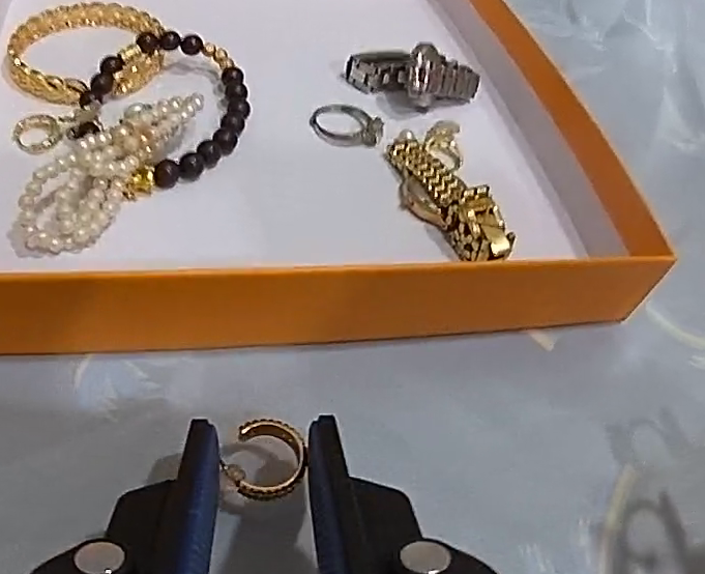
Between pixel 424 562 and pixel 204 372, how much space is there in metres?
0.083

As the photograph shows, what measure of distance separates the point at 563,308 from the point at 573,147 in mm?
68

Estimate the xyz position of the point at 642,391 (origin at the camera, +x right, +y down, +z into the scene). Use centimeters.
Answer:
(8.8, 3.1, 17.6)

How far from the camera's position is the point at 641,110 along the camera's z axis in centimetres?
26.8

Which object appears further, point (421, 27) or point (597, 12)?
point (597, 12)

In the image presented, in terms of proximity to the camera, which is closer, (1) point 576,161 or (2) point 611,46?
(1) point 576,161

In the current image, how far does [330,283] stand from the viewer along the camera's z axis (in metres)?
0.136

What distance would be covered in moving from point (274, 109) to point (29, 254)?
9.8 cm

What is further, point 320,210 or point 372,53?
point 372,53

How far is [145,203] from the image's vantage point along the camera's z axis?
0.567 feet

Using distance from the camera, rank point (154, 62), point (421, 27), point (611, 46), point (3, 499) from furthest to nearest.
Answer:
1. point (611, 46)
2. point (421, 27)
3. point (154, 62)
4. point (3, 499)

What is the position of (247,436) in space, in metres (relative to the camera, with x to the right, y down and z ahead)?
(-0.022, 0.033, 0.135)

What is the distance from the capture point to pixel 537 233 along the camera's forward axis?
0.205 m

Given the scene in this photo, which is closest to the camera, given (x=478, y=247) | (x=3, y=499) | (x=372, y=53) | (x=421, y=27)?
(x=3, y=499)

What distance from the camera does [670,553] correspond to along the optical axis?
144 millimetres

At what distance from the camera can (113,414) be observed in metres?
0.133

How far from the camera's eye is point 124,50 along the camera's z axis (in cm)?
19.3

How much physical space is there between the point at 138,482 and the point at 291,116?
0.134 meters

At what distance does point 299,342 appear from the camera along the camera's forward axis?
0.154 metres

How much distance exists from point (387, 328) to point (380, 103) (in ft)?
0.343

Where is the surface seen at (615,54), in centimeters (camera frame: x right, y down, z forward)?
(13.6, -11.5, 28.9)

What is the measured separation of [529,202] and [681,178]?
8.9 cm

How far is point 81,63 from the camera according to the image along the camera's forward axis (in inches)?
8.00
